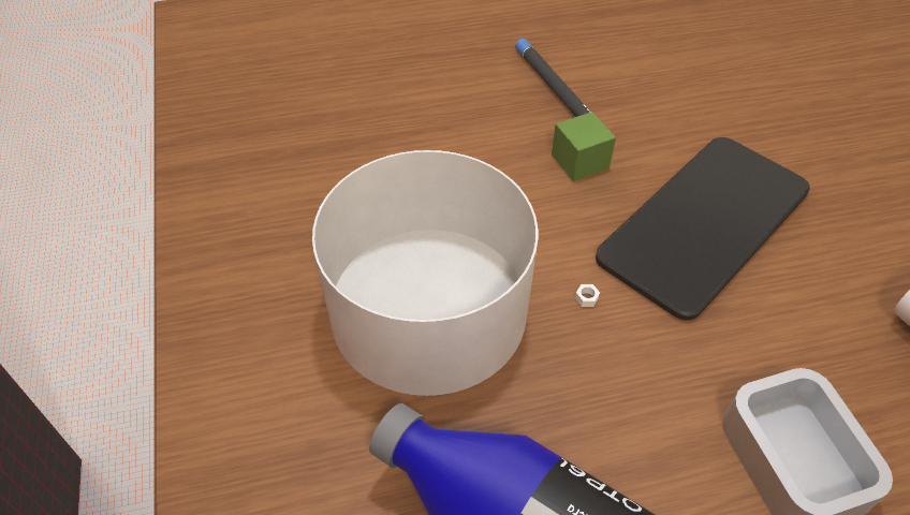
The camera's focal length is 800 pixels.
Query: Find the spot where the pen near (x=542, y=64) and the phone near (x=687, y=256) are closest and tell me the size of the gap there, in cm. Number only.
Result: 5.1
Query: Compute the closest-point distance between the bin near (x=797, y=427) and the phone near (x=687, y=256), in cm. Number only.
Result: 6.1
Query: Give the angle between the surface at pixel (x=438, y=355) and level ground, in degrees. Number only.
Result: 89
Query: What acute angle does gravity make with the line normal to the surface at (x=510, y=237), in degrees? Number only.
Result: 89
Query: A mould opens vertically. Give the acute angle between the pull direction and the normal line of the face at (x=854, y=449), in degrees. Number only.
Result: 90
